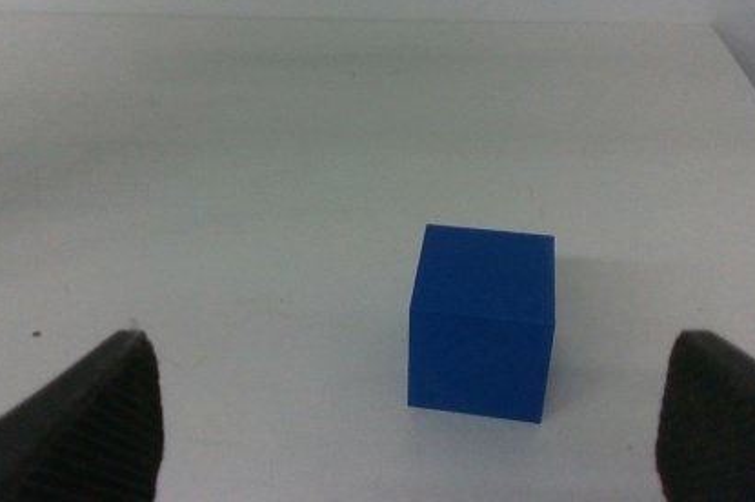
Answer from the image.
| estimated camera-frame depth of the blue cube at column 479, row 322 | 27.9 centimeters |
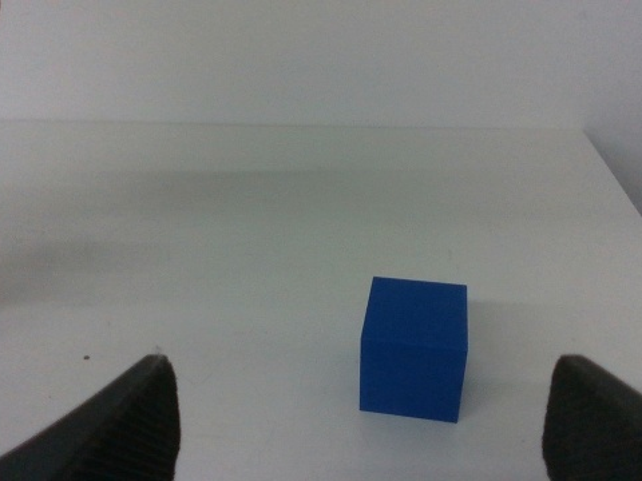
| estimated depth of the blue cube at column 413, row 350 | 27.8 centimeters |
